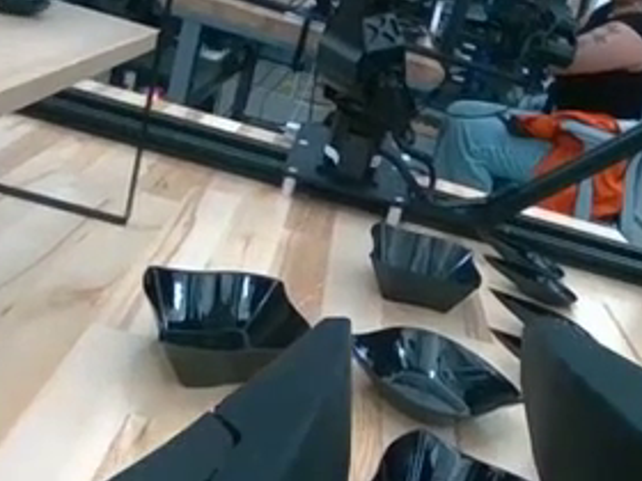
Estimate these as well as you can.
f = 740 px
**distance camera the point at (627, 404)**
Roughly 2.9 inches from the viewpoint.

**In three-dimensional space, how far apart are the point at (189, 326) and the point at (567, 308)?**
14.5 inches or so.

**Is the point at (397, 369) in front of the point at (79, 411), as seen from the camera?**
no

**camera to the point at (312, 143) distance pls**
Estimated at 31.0 inches.

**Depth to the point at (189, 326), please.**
16.9 inches or so.

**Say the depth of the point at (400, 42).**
The depth is 26.7 inches.

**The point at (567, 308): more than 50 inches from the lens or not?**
no

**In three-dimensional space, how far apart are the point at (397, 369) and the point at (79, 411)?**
About 7.0 inches, straight-line.

